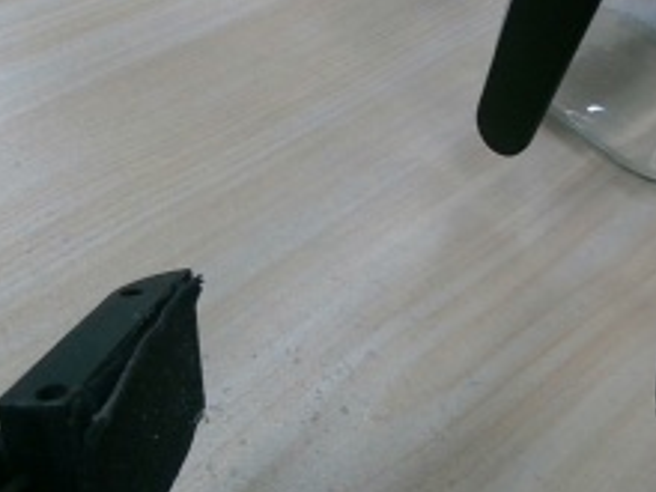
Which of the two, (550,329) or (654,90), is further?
(654,90)

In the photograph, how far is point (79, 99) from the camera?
0.588ft

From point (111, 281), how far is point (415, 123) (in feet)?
0.290

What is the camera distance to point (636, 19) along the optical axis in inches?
8.03

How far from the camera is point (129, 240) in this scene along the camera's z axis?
153mm

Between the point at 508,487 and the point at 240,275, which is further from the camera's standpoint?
the point at 240,275

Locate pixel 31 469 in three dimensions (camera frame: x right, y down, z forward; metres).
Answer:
(-0.029, 0.022, 0.065)

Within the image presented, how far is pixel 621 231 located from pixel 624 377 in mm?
41

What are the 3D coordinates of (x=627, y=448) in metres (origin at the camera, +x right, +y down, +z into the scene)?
(0.061, 0.041, 0.125)

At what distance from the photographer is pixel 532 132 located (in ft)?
0.455

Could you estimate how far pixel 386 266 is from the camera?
0.492 feet

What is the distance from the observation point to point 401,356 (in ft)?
0.449

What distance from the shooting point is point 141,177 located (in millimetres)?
164

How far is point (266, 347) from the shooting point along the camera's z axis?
0.452 feet

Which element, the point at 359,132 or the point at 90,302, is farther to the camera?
the point at 359,132

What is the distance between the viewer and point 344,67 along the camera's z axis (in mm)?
191

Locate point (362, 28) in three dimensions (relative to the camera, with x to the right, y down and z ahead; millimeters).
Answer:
(11, -68, 202)

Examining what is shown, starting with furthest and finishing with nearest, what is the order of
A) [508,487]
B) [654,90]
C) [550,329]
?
[654,90] → [550,329] → [508,487]

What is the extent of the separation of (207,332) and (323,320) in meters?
0.025

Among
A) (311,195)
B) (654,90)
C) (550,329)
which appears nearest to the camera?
(550,329)

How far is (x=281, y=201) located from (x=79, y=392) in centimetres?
9.9

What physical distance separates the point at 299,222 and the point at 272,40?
0.226ft

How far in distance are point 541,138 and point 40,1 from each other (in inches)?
6.08
